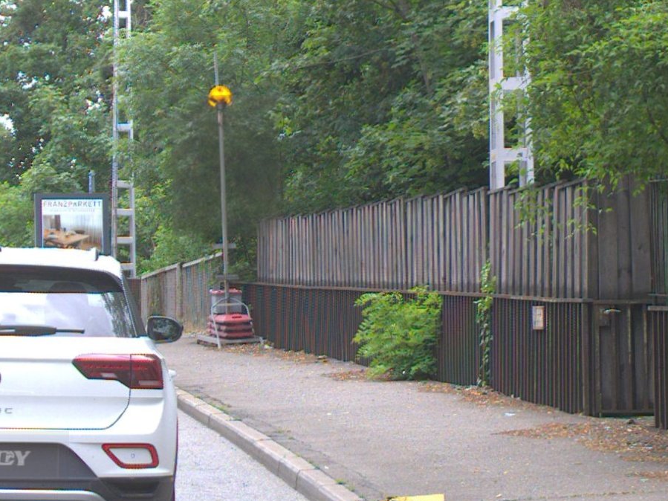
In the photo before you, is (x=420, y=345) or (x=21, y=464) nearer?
(x=21, y=464)

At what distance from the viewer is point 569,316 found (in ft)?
71.3

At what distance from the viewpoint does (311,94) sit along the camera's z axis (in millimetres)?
39834

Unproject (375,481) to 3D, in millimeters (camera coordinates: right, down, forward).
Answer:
(264, 1457, 16209)

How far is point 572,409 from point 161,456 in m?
11.0

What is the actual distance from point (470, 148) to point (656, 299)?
11.3 meters

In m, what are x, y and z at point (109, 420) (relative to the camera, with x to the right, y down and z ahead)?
(-0.98, 0.74, 11.06)

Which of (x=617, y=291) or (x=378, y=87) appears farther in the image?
(x=378, y=87)

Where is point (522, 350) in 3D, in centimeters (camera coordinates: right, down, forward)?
(174, 92, 2368)

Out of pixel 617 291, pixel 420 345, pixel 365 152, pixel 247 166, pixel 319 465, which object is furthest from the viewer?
pixel 365 152

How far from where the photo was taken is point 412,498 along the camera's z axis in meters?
15.1

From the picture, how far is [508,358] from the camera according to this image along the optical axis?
24252 millimetres

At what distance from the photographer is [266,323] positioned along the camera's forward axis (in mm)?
37592

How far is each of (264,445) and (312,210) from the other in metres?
19.9

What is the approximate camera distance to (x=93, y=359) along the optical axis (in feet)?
36.4

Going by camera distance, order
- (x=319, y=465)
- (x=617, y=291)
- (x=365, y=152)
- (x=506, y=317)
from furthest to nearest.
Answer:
(x=365, y=152) > (x=506, y=317) > (x=617, y=291) > (x=319, y=465)

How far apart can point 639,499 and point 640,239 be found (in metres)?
6.63

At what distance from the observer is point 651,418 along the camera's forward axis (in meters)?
20.7

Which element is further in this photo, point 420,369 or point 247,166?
point 247,166

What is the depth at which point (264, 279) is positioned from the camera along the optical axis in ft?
127

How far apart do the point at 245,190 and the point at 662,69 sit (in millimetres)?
22497

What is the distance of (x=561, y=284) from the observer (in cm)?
2261

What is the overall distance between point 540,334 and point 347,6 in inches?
604
